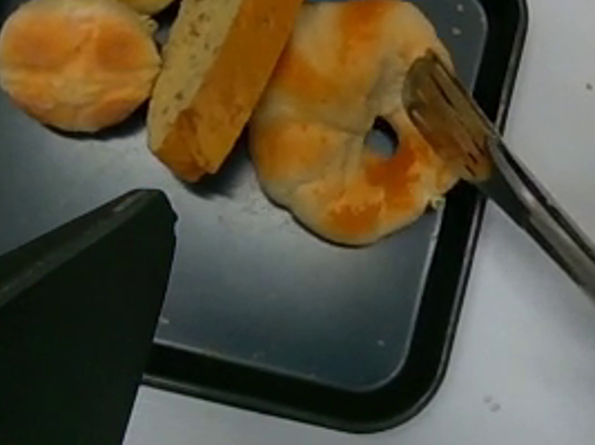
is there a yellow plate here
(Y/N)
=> N
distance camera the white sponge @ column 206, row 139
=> not in view
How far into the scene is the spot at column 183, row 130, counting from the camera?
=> about 362 millimetres
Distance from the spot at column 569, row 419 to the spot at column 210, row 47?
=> about 243 millimetres
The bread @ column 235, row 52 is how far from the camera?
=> about 361 millimetres
